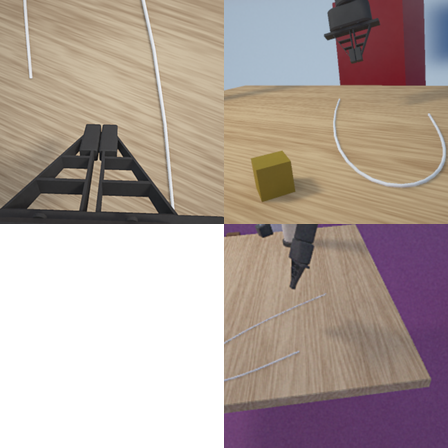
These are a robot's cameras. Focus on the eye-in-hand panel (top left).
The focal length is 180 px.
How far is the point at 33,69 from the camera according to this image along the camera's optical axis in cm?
24.7

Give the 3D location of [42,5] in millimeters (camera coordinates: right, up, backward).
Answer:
(-89, 138, -235)

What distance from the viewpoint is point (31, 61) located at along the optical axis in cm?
24.7

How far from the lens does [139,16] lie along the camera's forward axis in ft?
0.70

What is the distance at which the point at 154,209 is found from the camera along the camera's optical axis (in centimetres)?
23.4

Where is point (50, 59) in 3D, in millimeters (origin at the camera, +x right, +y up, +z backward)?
(-82, 69, -241)

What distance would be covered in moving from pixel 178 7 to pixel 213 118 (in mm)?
133

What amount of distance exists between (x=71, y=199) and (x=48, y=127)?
0.350 ft

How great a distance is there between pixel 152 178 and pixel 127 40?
0.572ft

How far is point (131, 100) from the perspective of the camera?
225 millimetres

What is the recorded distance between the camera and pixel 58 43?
23.7cm

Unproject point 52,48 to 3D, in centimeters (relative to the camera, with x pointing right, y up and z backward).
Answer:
(-7.7, 8.3, -23.9)

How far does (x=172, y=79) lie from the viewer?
21.3 centimetres

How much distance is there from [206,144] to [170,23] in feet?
0.49

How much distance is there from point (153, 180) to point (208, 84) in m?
0.13

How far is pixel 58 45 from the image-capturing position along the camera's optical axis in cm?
23.7

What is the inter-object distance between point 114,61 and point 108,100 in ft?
0.16

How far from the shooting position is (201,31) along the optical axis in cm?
20.2
